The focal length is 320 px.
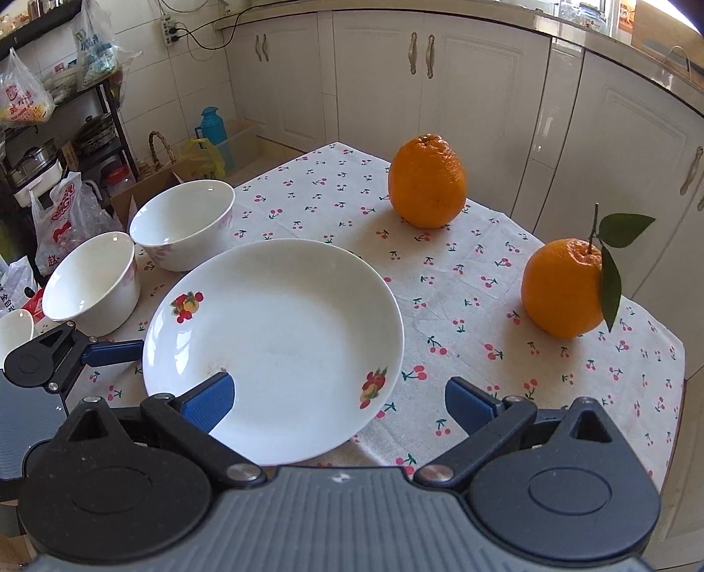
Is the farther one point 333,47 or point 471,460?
point 333,47

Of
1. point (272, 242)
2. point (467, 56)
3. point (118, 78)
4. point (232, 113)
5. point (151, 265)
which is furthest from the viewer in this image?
point (232, 113)

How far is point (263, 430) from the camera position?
197 mm

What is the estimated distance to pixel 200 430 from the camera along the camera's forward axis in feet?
0.240

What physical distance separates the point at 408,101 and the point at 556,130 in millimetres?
479

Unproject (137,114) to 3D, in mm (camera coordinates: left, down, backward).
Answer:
(1027, -950, -1222)

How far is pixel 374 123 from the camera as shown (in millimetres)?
1045

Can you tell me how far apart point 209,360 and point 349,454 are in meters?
0.123

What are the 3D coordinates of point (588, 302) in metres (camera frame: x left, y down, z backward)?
(-0.179, 0.000, -0.187)

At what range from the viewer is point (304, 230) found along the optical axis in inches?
12.84

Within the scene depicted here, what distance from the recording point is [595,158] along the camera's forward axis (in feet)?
1.864

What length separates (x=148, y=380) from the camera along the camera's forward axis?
7.27 inches

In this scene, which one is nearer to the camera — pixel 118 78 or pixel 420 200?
pixel 420 200

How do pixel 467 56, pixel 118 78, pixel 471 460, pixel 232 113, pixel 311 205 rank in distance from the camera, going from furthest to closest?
pixel 232 113, pixel 118 78, pixel 467 56, pixel 311 205, pixel 471 460

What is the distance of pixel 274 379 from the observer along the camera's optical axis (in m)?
0.223

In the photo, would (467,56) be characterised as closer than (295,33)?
Yes

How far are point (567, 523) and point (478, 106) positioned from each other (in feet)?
3.198

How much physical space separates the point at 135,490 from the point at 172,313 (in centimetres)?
20.9

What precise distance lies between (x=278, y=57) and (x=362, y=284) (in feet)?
4.600

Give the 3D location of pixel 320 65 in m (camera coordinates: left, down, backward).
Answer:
(0.078, -0.911, -1.020)

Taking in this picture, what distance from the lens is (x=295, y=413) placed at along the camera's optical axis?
0.205m

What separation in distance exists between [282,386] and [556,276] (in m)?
0.214

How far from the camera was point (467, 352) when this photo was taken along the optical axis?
232mm
